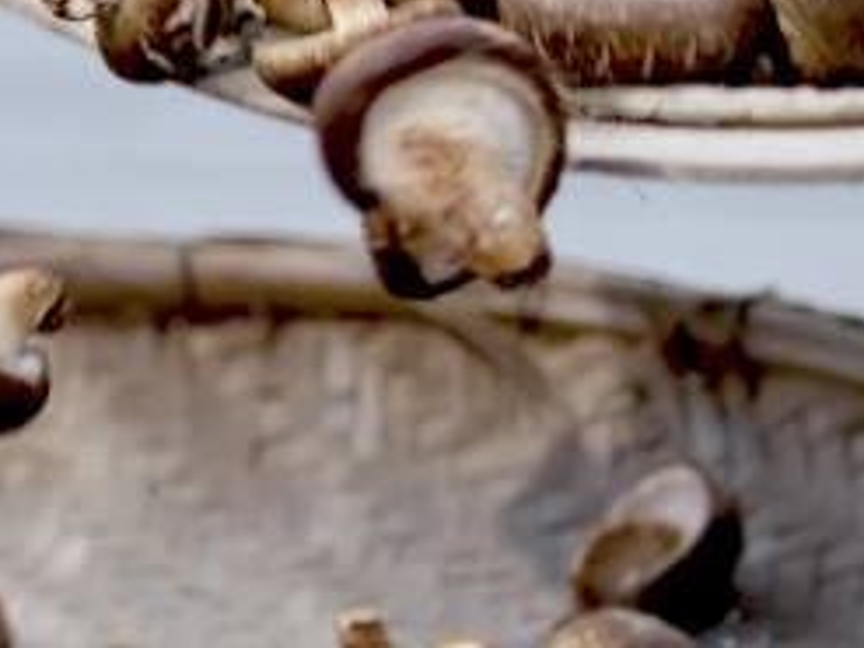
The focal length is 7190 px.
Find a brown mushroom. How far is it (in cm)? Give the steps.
Position in the image: (445, 152)
Opposite edges: (414, 22), (477, 274)
Span in the image = sqrt((477 - 414)^2 + (274 - 22)^2) = 260 px
True span ≈ 5.3 cm
Distance from the camera = focal length * true span / span in the image = 7190 * 5.3 / 260 = 146.6 cm
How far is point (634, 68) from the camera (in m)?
1.506
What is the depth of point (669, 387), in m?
1.897
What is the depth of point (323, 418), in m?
1.929
